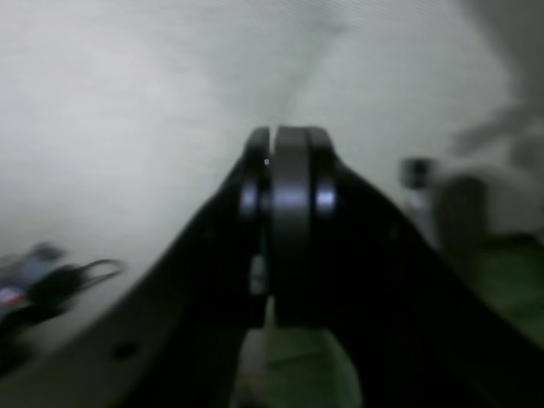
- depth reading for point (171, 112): 8.4 inches.
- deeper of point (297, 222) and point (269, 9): Point (269, 9).
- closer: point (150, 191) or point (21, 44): Point (21, 44).
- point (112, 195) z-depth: 9.7 inches.
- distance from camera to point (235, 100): 8.3 inches.
